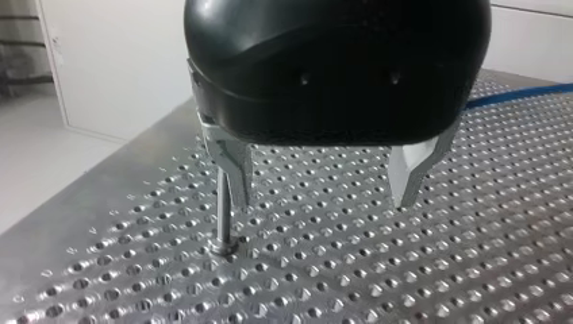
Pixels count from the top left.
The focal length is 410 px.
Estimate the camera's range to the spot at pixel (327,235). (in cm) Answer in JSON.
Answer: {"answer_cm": 29.7}
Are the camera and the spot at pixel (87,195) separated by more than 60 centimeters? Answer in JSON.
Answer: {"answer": false}
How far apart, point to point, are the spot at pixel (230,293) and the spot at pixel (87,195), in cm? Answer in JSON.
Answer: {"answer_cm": 13.9}
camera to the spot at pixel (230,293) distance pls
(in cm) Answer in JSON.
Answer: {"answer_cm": 24.1}
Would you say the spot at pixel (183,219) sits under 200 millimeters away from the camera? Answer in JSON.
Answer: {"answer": false}
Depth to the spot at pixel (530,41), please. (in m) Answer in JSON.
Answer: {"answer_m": 0.997}
